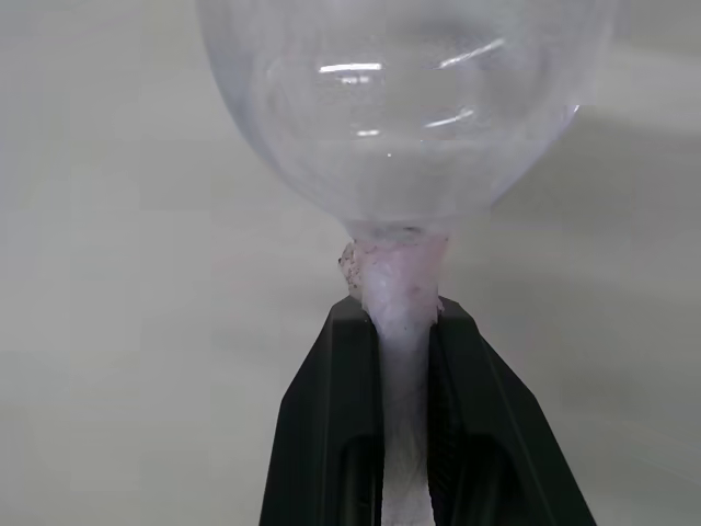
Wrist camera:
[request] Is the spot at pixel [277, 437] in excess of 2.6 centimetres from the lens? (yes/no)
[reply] yes
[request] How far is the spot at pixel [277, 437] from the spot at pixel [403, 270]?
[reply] about 3.3 centimetres
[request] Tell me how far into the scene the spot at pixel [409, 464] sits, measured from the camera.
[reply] about 7.6 centimetres
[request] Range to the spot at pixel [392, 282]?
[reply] about 7.4 centimetres
